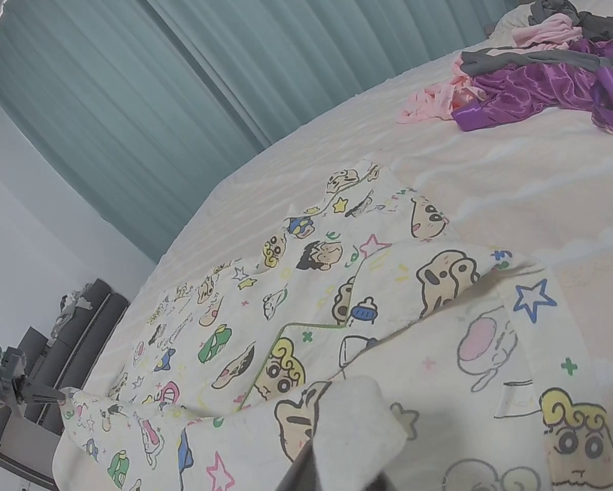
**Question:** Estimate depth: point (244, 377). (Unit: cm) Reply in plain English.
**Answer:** From where the picture was taken, point (244, 377) is about 18.9cm away.

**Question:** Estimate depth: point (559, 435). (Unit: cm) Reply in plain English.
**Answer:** From where the picture was taken, point (559, 435) is about 6.0cm away.

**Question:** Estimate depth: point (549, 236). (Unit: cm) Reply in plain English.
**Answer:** From where the picture was taken, point (549, 236) is about 13.8cm away.

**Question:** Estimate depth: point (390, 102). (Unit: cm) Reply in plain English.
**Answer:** From where the picture was taken, point (390, 102) is about 65.6cm away.

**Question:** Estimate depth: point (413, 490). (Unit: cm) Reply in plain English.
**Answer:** From where the picture was taken, point (413, 490) is about 8.0cm away.

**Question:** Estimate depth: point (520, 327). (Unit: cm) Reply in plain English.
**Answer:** From where the picture was taken, point (520, 327) is about 10.7cm away.

